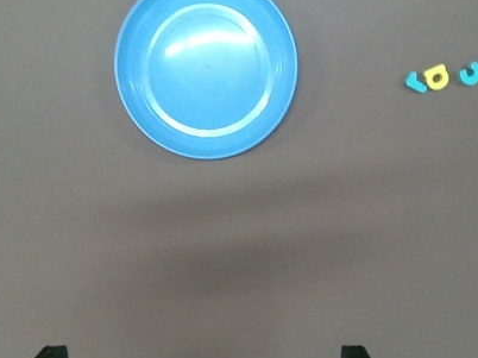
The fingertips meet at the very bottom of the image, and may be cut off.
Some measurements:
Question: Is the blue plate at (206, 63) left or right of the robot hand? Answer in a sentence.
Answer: The lateral correction needed for the blue plate at (206, 63) is to the left.

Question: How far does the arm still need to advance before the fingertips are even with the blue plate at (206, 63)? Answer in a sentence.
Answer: The along-axis distance from the fingertips to the blue plate at (206, 63) works out to 36.6 cm.

